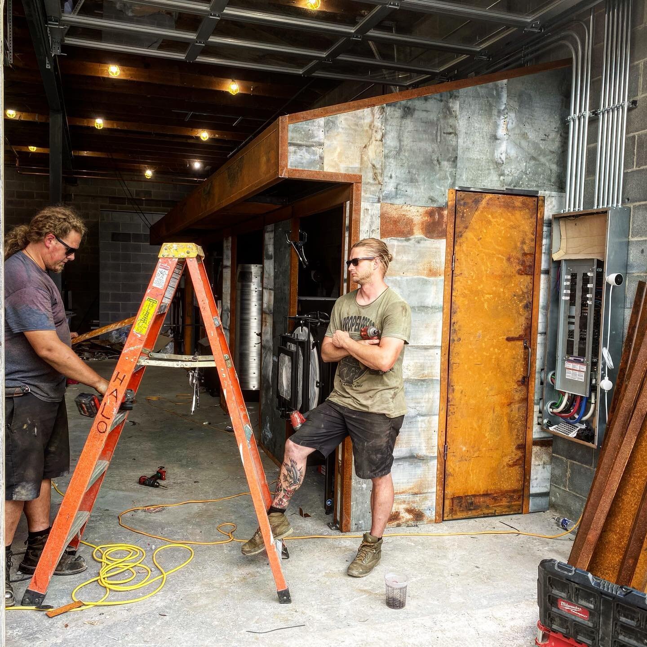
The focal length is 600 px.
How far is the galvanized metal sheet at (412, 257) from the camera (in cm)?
351.0
